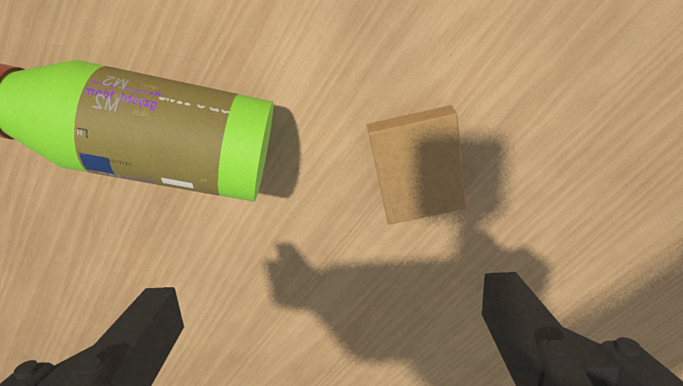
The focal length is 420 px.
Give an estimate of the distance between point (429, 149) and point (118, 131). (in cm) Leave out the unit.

13.3

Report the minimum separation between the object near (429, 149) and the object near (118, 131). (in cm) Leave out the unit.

4.5

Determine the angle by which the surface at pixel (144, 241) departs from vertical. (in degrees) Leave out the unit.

90

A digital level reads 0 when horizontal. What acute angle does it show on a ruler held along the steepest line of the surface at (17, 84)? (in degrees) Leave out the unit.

56

